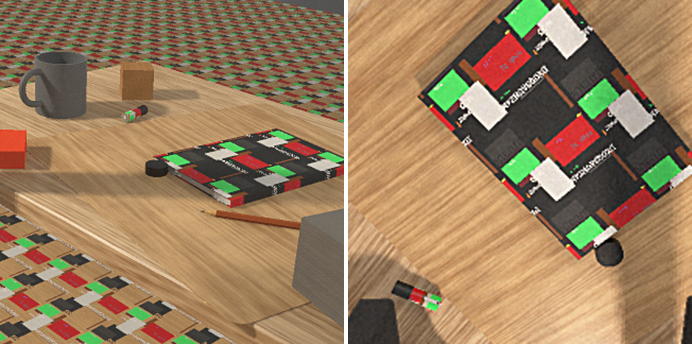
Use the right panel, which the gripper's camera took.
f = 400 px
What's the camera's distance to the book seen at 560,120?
It's roughly 35.6 cm from the lens.

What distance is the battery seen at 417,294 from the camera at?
It's 42.1 cm away.

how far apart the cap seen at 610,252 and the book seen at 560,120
I get 14.1 cm.

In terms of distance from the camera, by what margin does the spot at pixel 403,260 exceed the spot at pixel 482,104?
By about 6.7 cm.

